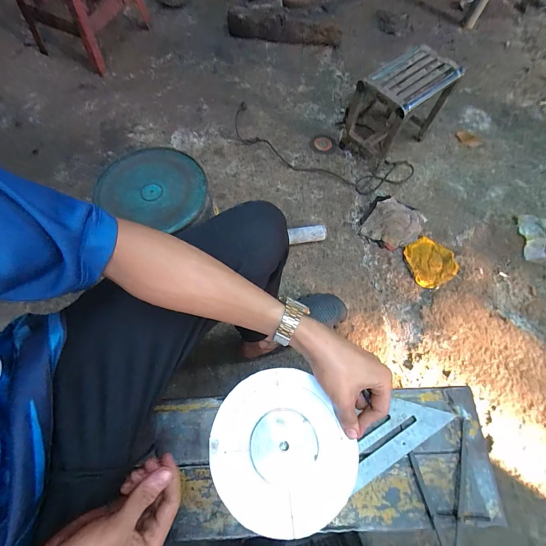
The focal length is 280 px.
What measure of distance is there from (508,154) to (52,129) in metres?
1.815

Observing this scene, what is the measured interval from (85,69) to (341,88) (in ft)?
3.691

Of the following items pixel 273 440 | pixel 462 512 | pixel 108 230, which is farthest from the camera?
pixel 462 512

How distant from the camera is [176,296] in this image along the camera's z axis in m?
0.284

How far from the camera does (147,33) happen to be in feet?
4.153

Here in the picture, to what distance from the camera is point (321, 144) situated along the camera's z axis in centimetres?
117.3

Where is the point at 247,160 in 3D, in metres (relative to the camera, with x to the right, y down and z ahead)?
(-0.100, -0.420, 1.073)

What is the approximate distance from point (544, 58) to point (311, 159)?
155.8 centimetres

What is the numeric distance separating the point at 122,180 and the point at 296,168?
24.90 inches

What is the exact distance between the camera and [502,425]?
0.763m

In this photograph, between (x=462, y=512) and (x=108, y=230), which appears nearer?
(x=108, y=230)

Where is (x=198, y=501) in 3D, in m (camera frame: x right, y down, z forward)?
(-0.117, 0.357, 0.412)

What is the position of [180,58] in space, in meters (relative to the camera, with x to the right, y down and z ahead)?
(-0.407, -0.929, 1.253)

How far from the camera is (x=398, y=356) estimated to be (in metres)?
0.831

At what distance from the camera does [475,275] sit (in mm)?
966

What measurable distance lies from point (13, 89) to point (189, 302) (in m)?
1.592

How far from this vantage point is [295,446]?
0.986 ft

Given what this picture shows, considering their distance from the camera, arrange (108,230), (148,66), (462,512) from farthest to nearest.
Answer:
(148,66)
(462,512)
(108,230)

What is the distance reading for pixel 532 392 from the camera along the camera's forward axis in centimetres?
80.6

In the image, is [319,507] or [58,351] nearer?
[319,507]

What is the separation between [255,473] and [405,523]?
0.302 meters

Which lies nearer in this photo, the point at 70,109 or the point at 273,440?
the point at 273,440

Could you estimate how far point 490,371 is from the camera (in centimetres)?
81.9
